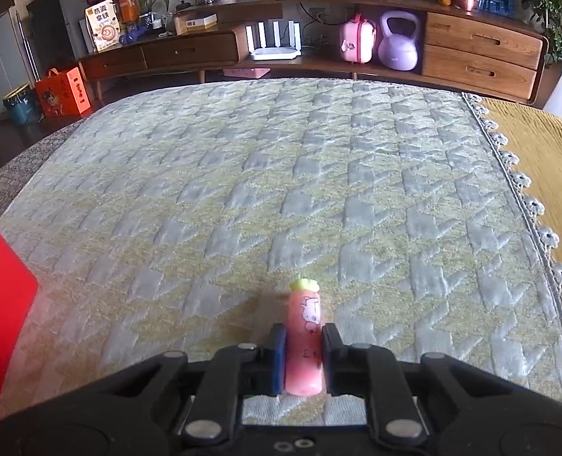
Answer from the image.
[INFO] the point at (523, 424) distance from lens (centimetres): 4.4
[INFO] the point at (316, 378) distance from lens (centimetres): 12.1
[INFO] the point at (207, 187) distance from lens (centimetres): 26.9
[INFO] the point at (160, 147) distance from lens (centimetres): 33.0
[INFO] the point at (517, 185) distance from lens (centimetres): 23.7
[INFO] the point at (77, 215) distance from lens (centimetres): 26.9
